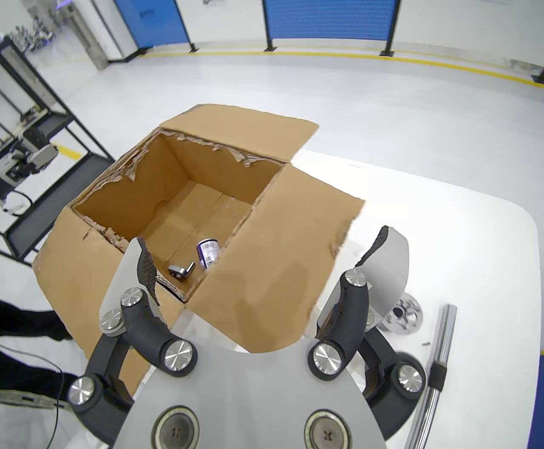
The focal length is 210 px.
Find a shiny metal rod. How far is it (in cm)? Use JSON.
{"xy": [442, 343], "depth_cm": 27.2}
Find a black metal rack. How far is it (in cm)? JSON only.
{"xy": [57, 188], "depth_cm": 127.8}
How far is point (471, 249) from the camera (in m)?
0.33
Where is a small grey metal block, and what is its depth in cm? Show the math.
Position in the image: (180, 271)
Edge pixels: (169, 274), (192, 271)
Size in pixels = sqrt((192 - 169)^2 + (274 - 271)^2) = 23 px
Actual size ≈ 4.4 cm
Depth = focal length * actual size / size in pixels = 210 * 4.4 / 23 = 40.2 cm
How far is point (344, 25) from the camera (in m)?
2.00
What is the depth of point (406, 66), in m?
1.83
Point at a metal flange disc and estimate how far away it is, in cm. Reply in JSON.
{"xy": [403, 315], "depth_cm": 26.8}
